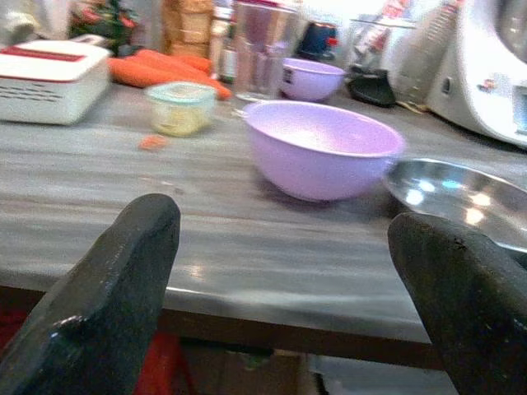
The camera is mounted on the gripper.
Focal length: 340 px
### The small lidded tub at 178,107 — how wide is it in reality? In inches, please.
I'd put it at 3.1 in.

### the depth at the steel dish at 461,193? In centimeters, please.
Approximately 32.9 cm.

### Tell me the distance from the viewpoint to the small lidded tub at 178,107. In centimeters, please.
The small lidded tub at 178,107 sits about 36.9 cm away.

